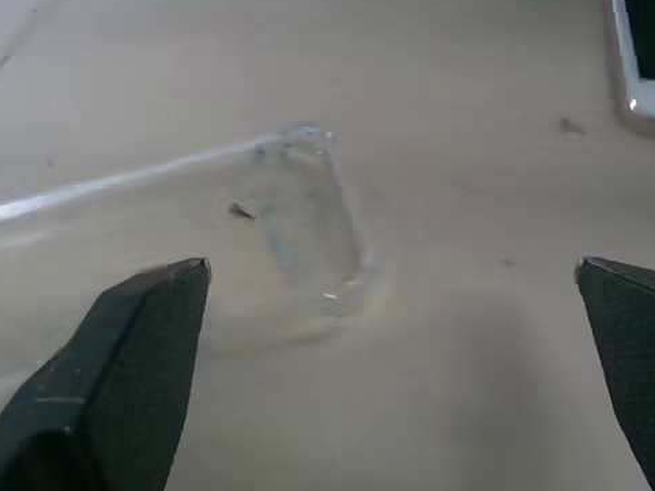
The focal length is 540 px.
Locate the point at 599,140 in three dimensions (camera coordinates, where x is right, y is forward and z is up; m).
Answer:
(0.079, 0.152, 0.030)

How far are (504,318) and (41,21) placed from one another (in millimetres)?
219

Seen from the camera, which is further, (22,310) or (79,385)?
(22,310)

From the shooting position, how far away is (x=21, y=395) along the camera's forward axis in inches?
2.40

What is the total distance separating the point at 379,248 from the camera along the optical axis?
0.141 metres

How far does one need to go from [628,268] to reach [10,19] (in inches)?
9.87

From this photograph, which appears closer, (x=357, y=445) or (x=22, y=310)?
(x=357, y=445)

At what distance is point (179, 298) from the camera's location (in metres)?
0.087

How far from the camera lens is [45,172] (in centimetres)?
17.3

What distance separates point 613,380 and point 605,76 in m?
0.118

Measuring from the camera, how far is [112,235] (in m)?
0.154

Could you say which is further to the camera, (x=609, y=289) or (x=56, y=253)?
(x=56, y=253)

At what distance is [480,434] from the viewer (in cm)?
10.5

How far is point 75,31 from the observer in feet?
0.714

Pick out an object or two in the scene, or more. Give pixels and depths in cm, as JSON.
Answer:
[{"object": "case", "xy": [179, 240], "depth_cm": 15.1}]

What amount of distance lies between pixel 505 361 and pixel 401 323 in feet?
0.085

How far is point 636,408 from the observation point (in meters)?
0.078

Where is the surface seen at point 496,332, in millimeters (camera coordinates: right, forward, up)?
(38, 119, -20)
